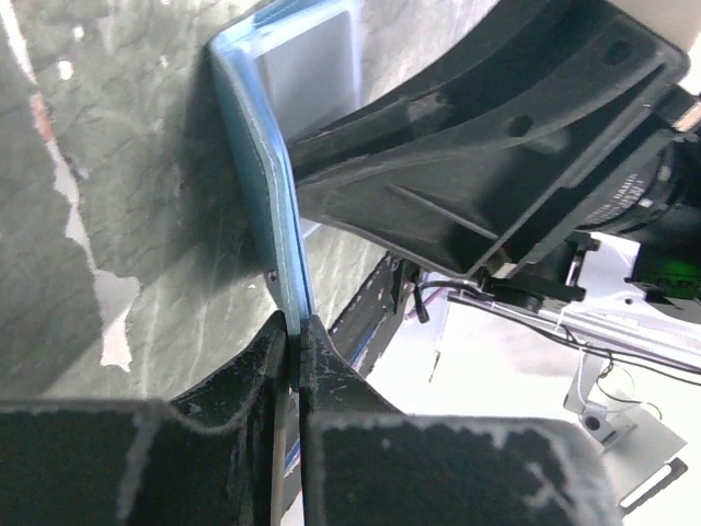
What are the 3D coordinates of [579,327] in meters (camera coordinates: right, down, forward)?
(0.373, 0.105, 0.795)

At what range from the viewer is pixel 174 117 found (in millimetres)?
138

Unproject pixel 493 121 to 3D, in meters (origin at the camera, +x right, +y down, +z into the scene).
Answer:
(0.046, -0.046, 0.157)

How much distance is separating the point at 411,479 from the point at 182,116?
0.136 meters

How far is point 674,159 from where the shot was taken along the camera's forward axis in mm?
203

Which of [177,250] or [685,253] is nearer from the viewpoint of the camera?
[177,250]

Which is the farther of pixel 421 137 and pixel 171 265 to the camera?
pixel 421 137

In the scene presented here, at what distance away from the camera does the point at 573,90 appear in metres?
0.150

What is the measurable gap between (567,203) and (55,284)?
172 millimetres

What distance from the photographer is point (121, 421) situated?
32 millimetres

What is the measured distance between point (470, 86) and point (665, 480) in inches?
28.18

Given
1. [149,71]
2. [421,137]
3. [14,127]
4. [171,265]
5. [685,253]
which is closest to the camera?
[14,127]

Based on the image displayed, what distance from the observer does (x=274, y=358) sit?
0.103 meters

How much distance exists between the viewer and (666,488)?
0.717 m

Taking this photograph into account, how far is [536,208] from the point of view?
174 mm

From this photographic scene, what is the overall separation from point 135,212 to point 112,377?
0.175 ft

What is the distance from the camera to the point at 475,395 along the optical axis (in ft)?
3.479

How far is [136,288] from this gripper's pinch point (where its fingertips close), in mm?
52

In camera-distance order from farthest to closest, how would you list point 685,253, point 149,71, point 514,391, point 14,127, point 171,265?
point 514,391 > point 685,253 > point 171,265 > point 149,71 > point 14,127

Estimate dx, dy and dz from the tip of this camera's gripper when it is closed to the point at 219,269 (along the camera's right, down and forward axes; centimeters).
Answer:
(-3.4, -1.6, 3.3)

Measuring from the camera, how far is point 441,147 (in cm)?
15.9

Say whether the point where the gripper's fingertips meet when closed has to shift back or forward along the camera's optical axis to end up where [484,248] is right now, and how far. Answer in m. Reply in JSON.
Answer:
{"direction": "forward", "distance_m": 0.041}

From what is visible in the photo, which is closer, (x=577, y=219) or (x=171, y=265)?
(x=171, y=265)

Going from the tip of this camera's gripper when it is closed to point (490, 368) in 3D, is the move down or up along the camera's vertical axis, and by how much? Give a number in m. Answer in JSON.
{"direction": "down", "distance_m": 0.217}

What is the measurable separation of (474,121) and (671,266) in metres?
0.168

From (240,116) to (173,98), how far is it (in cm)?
2.0

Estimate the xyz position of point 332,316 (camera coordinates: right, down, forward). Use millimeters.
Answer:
(-13, 36, 318)
